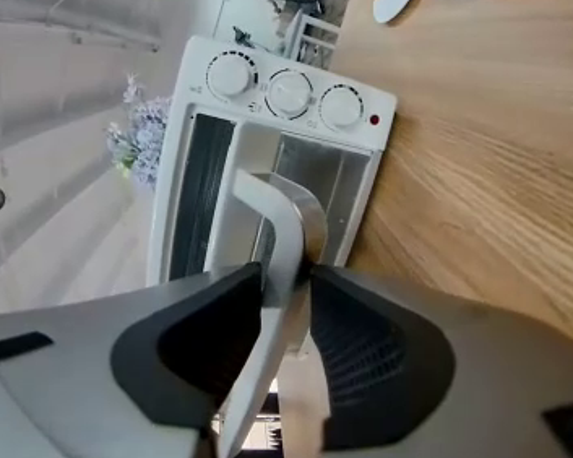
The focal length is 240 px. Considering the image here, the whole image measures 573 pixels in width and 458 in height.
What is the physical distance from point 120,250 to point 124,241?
280 millimetres

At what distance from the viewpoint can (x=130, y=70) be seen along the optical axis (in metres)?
3.724

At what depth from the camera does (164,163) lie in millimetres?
243

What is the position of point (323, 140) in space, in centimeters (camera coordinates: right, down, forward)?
(4.3, -9.9, 26.2)

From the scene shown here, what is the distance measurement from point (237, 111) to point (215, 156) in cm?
5.9

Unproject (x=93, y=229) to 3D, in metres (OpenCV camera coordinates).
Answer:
(-4.069, 0.273, 4.576)

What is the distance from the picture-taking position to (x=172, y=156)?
0.240m

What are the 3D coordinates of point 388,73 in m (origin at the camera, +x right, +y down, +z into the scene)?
(0.160, -0.226, 0.301)

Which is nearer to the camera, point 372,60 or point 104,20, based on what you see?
point 372,60

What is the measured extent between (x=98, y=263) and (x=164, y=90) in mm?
4325

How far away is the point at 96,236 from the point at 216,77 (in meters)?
6.084

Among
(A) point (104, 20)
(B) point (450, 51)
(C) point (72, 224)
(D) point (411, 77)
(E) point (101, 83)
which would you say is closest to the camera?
(B) point (450, 51)

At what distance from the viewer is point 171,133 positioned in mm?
229

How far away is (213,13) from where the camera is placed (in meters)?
3.790

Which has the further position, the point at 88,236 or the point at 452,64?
the point at 88,236

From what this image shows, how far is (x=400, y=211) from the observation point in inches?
10.68

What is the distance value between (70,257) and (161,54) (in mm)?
4673

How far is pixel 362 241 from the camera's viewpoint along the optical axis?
34.4cm

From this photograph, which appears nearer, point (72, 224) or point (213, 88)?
point (213, 88)

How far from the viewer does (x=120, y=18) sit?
99.04 inches

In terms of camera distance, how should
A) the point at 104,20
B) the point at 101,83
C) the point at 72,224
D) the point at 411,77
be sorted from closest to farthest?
1. the point at 411,77
2. the point at 104,20
3. the point at 101,83
4. the point at 72,224

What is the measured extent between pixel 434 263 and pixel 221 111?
0.257 m

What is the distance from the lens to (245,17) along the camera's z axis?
12.964ft
